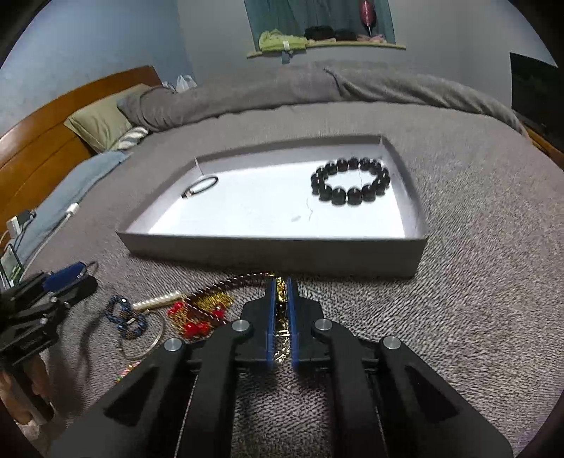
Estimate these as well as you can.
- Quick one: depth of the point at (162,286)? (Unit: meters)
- 0.166 m.
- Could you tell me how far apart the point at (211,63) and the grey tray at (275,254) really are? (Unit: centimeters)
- 254.2 cm.
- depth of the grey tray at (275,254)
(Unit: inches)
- 5.5 in.
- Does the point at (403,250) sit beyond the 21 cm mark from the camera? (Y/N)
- N.
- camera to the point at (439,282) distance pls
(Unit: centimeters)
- 11.3 cm.
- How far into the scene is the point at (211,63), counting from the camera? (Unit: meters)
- 1.748 m.
